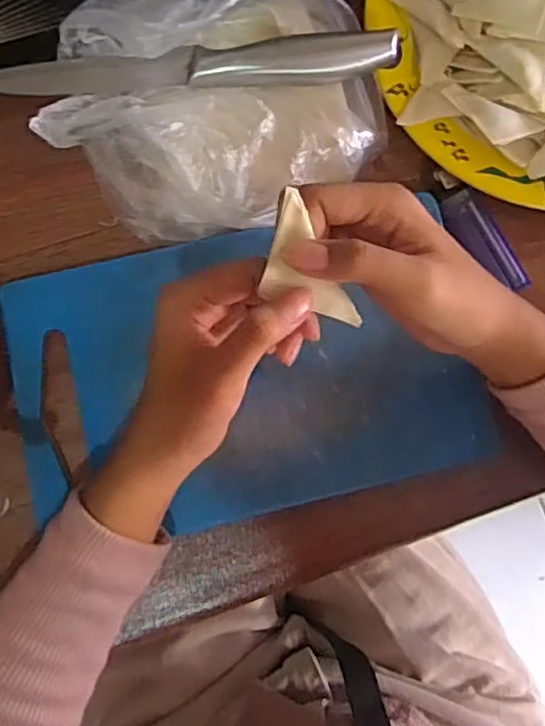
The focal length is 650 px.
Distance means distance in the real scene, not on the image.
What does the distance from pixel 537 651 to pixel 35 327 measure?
110.3 cm

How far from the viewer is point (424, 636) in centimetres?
45.0

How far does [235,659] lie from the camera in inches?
17.69

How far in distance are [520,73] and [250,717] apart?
39.8 cm

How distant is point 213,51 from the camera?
321mm

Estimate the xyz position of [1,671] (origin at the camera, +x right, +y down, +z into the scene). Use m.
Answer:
(-0.115, 0.128, 0.291)

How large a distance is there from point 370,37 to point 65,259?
20.5 centimetres

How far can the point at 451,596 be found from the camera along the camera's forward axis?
483mm

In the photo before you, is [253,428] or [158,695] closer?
[253,428]

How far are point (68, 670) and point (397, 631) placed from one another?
0.223m

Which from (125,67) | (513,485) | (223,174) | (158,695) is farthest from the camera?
(158,695)

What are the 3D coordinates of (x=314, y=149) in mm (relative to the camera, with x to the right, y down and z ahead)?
(21, -110, 323)

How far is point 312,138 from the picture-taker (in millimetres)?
321

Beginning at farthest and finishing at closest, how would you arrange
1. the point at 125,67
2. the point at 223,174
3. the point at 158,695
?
the point at 158,695 → the point at 125,67 → the point at 223,174

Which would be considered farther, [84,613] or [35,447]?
[35,447]

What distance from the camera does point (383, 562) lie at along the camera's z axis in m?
0.472

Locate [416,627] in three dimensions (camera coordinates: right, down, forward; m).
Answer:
(0.094, 0.169, 0.452)

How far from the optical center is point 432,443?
1.176ft

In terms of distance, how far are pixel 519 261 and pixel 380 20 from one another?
0.516 feet

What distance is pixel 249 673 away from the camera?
17.29 inches

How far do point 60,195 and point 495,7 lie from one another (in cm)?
26.1

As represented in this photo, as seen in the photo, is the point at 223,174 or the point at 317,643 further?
the point at 317,643

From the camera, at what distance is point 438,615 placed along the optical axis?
46.6 centimetres
